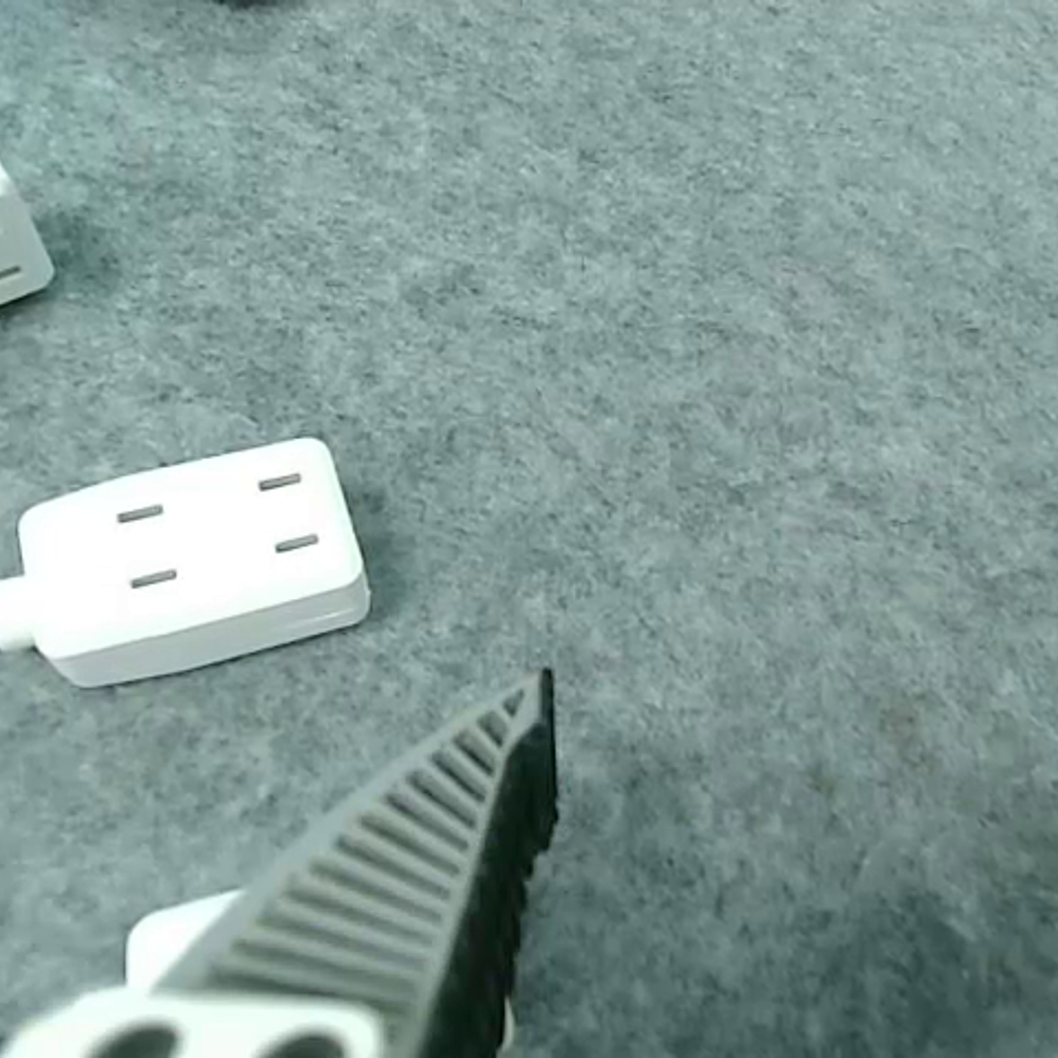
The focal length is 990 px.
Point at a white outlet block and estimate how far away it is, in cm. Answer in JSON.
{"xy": [188, 556], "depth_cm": 16.0}
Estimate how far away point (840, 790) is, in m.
0.193
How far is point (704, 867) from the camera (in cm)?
17.8
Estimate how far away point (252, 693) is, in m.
0.172
